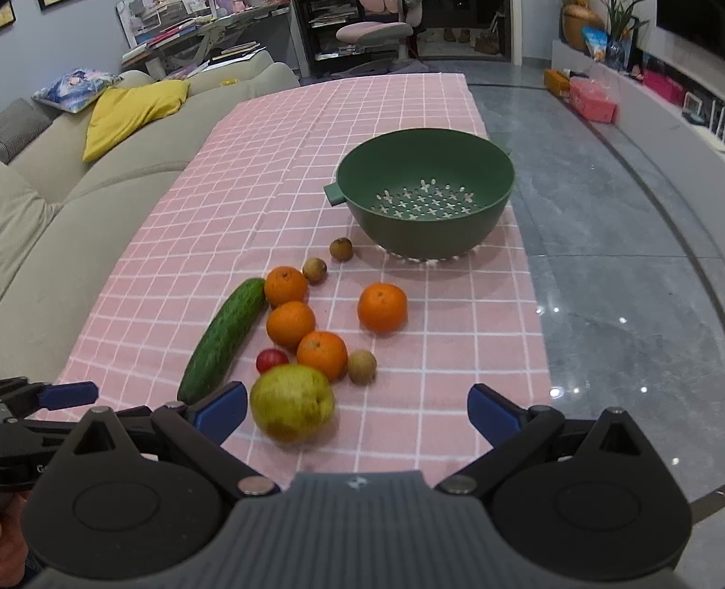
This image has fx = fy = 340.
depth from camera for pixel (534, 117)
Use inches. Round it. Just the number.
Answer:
58
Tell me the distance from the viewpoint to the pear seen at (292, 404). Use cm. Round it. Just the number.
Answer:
23
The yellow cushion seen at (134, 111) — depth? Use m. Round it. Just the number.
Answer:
0.97
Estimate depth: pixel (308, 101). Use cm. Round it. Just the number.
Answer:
78
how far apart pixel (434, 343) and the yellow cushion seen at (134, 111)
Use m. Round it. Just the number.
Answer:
1.38
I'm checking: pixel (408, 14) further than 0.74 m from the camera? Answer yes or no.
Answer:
yes
